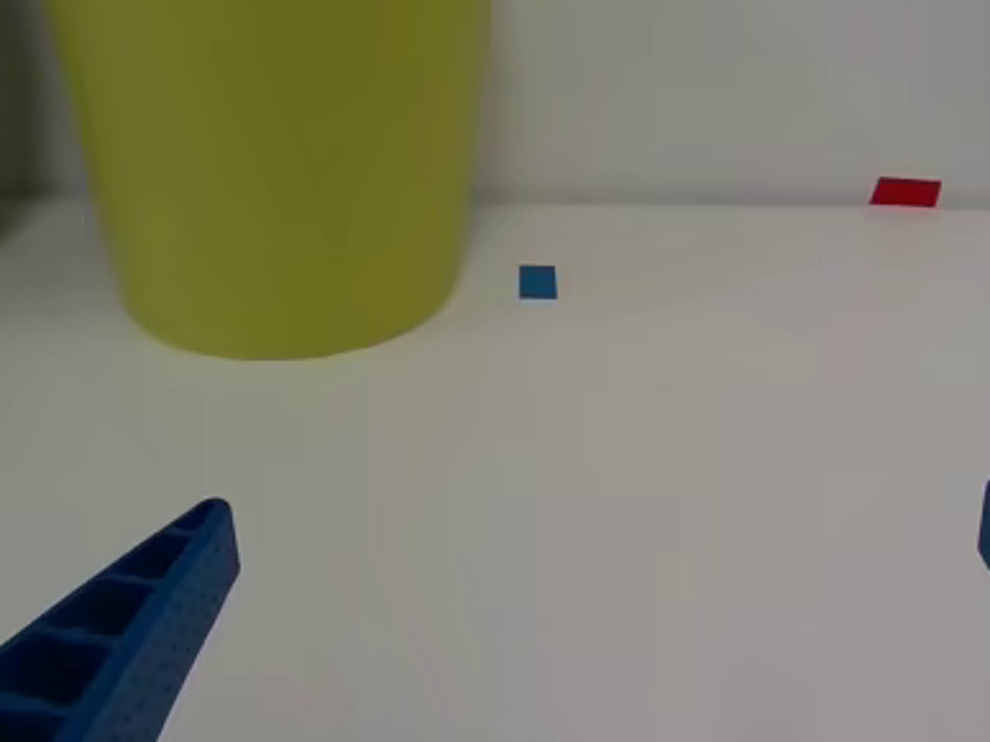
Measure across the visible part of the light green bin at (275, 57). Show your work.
Actual span ≈ 16.6 cm
Edge pixels: (64, 56), (480, 79)
Apparent span = √((480 - 64)² + (79 - 56)²) = 417 px
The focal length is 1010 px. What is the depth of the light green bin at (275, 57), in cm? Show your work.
Depth = focal length × actual span / apparent span = 1010 × 16.6 / 417 = 40.2 cm
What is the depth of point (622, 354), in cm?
45.4
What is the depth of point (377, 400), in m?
0.406
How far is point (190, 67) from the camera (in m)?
0.366
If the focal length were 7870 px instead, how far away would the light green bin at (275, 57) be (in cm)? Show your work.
Depth = focal length × actual span / apparent span = 7870 × 16.6 / 417 = 313.3 cm
